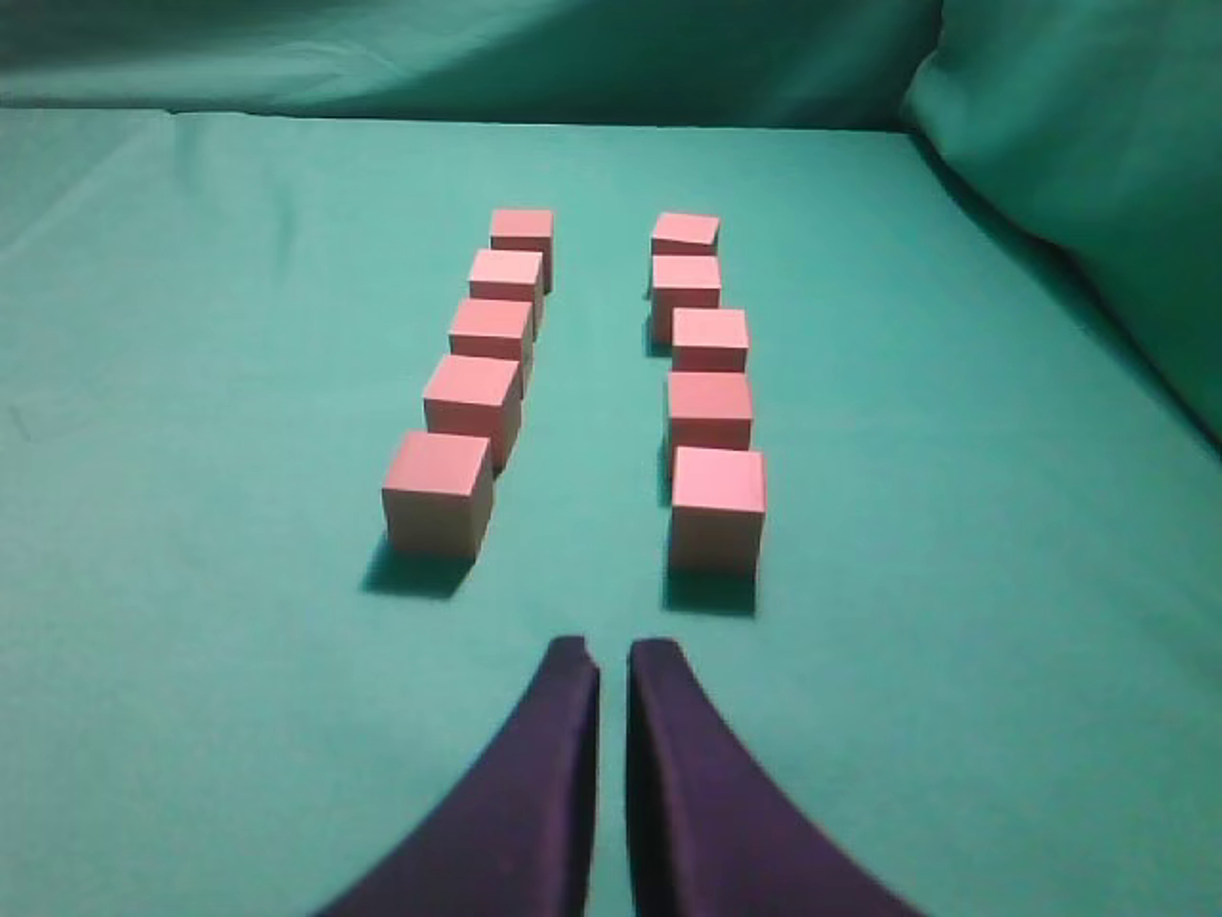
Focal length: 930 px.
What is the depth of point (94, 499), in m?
0.33
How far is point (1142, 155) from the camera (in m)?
0.39
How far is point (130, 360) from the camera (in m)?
0.40
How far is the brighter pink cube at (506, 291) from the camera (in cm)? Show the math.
Real size ≈ 3.2 cm
Edges: (471, 289), (543, 294)
Size in the image = sqrt((543 - 471)^2 + (294 - 289)^2) = 72 px
Depth = focal length * real size / size in the image = 930 * 3.2 / 72 = 41.3 cm
